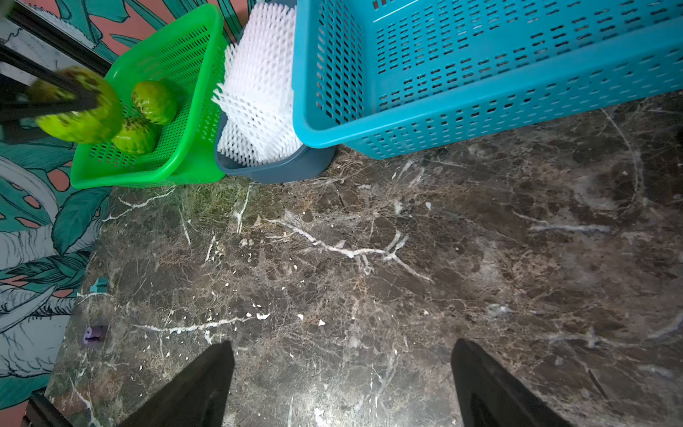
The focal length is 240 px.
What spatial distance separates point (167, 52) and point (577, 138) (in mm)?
609

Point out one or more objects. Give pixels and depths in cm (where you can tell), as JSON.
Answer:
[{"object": "grey tub", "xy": [281, 170], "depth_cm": 27.6}, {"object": "marble table", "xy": [369, 259], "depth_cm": 25.8}, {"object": "green basket", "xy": [148, 180], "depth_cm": 31.7}, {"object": "foam nets", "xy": [259, 93]}, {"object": "custard apple", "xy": [79, 115], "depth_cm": 26.6}]

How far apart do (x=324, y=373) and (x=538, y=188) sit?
259 millimetres

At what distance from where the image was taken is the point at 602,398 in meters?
0.162

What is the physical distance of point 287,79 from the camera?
0.834ft

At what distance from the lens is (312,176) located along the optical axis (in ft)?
1.011

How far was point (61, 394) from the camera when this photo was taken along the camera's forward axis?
46.7 cm

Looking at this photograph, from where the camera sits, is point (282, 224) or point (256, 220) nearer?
point (282, 224)

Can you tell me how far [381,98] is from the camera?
296 mm

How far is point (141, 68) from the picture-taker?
481mm

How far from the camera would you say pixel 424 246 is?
0.236 meters

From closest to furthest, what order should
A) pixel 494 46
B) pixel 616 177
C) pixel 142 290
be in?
pixel 616 177, pixel 494 46, pixel 142 290

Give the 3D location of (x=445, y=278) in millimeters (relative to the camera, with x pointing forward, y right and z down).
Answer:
(221, 99, 51)

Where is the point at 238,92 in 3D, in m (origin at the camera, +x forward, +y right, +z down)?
(0.263, -0.109, -0.130)

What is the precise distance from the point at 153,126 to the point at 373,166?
50.3cm

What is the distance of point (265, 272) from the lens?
0.316m

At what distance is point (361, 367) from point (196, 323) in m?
0.256

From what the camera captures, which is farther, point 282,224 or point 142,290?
point 142,290
